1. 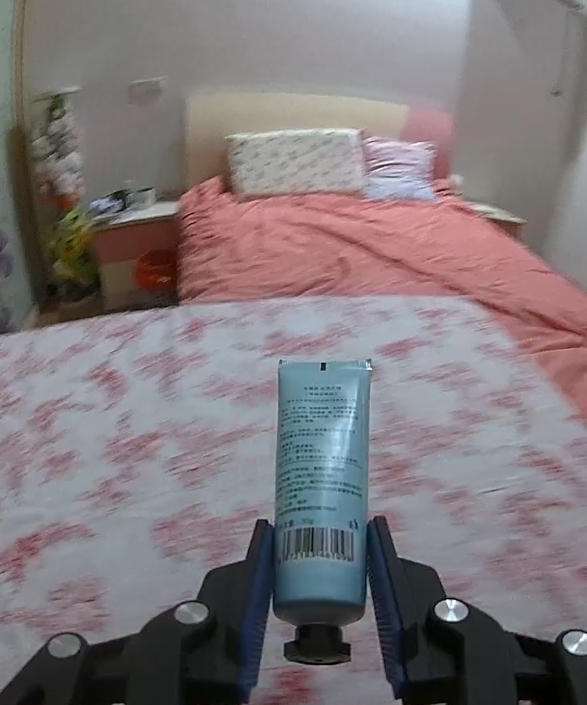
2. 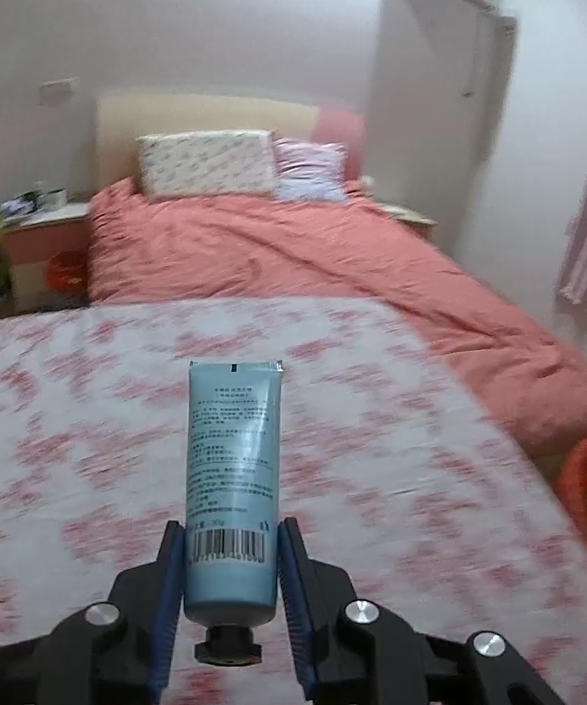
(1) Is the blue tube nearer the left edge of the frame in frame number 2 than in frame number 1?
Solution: yes
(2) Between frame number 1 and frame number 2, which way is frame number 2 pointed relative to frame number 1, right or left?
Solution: right
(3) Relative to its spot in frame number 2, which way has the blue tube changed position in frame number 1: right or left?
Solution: right
